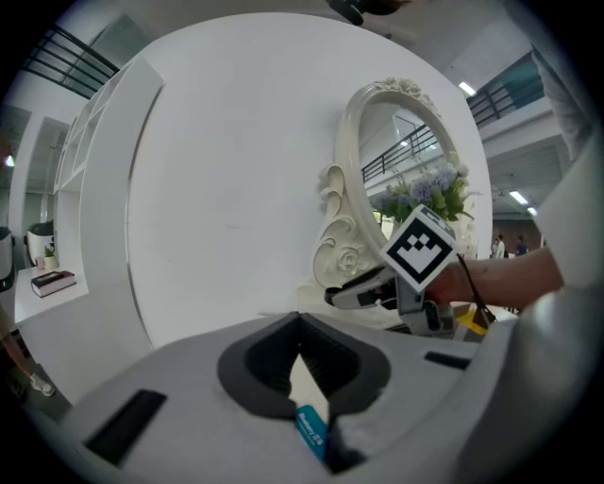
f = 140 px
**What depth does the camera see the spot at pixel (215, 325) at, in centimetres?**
45.8

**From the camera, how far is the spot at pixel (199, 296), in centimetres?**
44.9

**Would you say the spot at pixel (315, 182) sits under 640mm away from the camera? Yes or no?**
Yes

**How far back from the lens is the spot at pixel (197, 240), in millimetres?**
432

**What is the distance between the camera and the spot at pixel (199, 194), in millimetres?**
419

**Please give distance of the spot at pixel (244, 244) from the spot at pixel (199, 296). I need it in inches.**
11.0

